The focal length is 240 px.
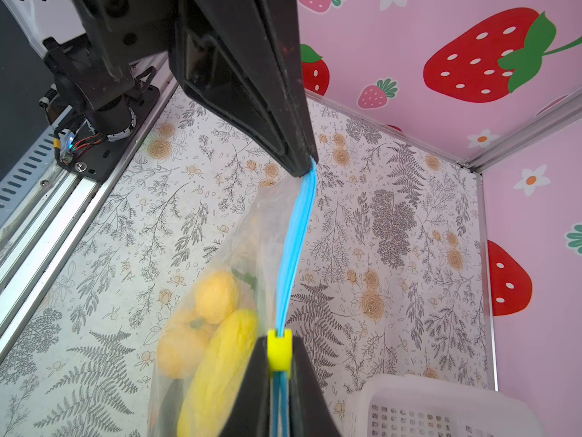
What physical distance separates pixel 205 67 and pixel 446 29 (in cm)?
52.4

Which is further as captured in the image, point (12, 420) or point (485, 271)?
point (485, 271)

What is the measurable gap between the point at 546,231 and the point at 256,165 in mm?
562

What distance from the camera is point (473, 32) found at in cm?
44.0

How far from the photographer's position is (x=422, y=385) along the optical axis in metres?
0.309

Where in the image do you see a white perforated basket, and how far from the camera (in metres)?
(426,390), 0.309 metres

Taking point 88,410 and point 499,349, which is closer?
point 88,410

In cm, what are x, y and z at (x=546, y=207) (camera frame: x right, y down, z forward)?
(49.6, -2.0, 49.9)

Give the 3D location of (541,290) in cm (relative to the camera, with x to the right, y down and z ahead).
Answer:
(45.0, 12.0, 46.5)

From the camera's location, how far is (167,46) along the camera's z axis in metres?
0.110

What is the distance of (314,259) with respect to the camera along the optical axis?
435mm

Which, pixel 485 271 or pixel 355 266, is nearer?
pixel 355 266

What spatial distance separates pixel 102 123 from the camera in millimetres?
357

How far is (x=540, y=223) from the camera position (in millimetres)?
500

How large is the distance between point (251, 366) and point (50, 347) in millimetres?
381

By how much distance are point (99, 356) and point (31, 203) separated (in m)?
0.230

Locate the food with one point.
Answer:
(217, 359)

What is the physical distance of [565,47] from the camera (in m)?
0.432

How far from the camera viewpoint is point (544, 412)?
0.408 metres
